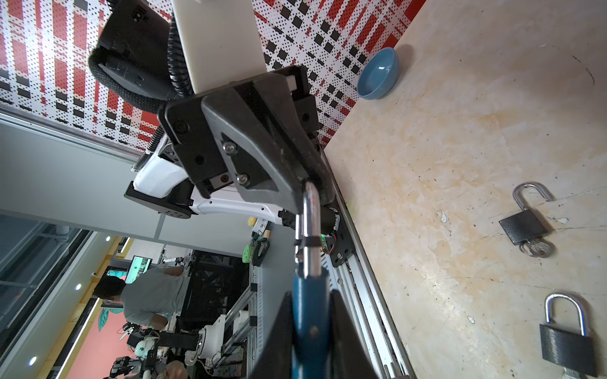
**Question:** If I drew a straight line from the surface at (361, 27) to the surface at (165, 96), how long would it be? Round it.
**Answer:** ~58 centimetres

**Question:** Tell me the distance between the camera and the surface at (165, 96). Round it.
**Answer:** ~18 centimetres

**Question:** Less than 70 centimetres between the lens and the surface at (462, 192)? Yes or no?
**Answer:** yes

**Question:** Judging by depth only, is the surface at (551, 97) nearer to the viewer than the surface at (457, 134)? Yes or no?
**Answer:** yes

**Question:** Measure the straight-line distance from the surface at (457, 134) to the surface at (551, 97). Round it.
**Answer:** ~10 centimetres

**Question:** What's the z-distance of the surface at (391, 57) from the camera? Round it.
**Answer:** ~50 centimetres

**Question:** So how far away from us is the surface at (371, 135) in this picture? Round it.
**Answer:** ~52 centimetres

**Question:** Give me the depth of the surface at (361, 27). Round it.
**Answer:** ~57 centimetres

